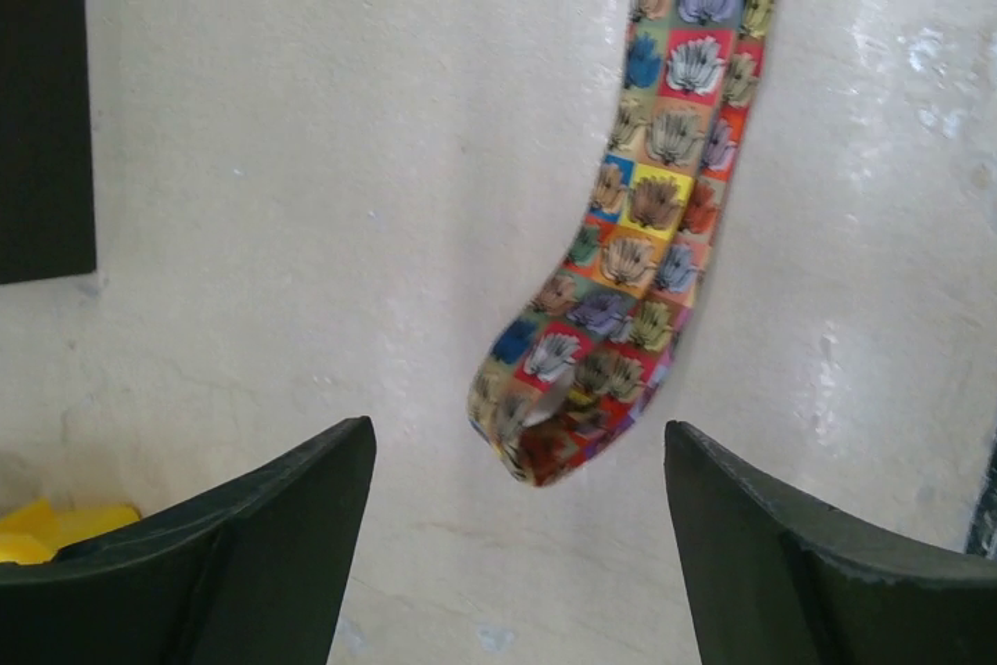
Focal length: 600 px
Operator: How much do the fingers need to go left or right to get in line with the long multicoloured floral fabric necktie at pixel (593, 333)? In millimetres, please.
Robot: Just about 24 mm right.
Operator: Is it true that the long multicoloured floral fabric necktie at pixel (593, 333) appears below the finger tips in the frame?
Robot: No.
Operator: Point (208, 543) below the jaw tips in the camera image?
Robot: Yes.
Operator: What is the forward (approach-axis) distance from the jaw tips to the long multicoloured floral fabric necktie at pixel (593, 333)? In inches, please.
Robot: 2.5 in forward.
